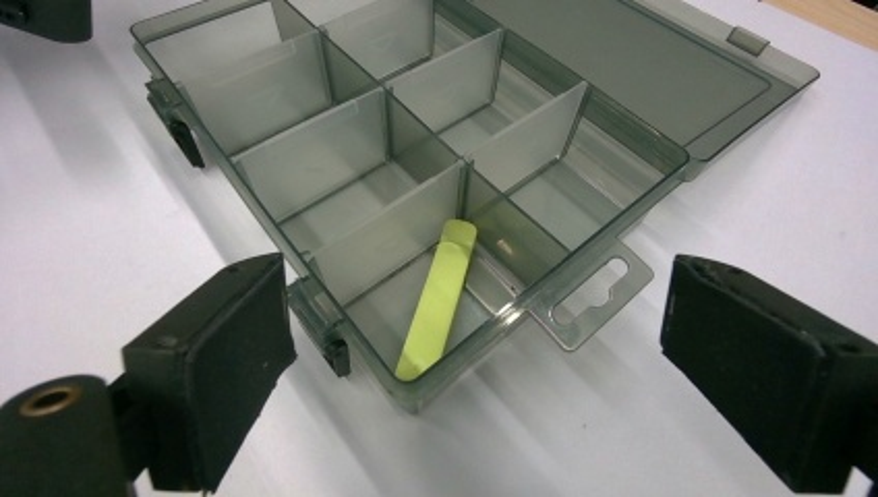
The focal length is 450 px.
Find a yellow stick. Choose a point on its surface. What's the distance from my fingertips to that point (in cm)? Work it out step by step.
Where the fingertips would meet: at (473, 274), depth ≈ 11.2 cm
Yellow stick: at (437, 299), depth ≈ 15.9 cm
Ahead = object depth - fingertip depth = 15.9 - 11.2 = 4.7 cm
Right of the fingertips ≈ -0.9 cm
Down from the fingertips ≈ 1.2 cm
Total distance = √(ahead² + right² + down²) = √(4.7² + (-0.9)² + 1.2²) = 4.9 cm
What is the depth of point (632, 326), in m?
0.17
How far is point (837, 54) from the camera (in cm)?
26.2
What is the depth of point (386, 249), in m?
0.16
